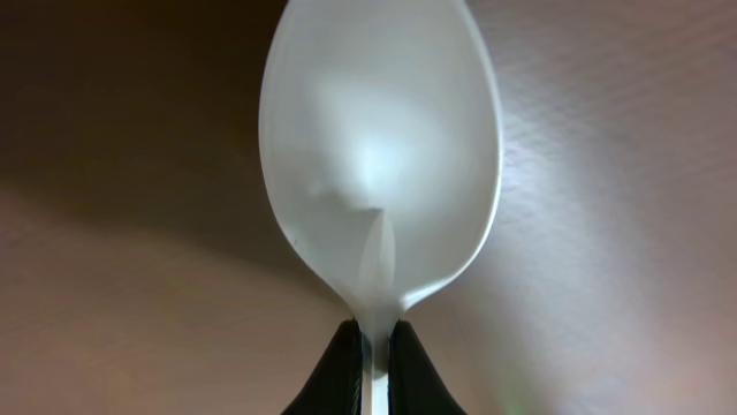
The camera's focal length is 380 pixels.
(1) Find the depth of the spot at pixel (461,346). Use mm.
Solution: 127 mm
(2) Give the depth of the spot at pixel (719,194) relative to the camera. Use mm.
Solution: 88 mm
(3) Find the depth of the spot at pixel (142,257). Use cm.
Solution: 8.7 cm
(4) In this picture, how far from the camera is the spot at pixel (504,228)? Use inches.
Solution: 3.5 in
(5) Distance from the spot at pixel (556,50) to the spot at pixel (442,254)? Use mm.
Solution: 52 mm
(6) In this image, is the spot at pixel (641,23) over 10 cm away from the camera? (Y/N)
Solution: N
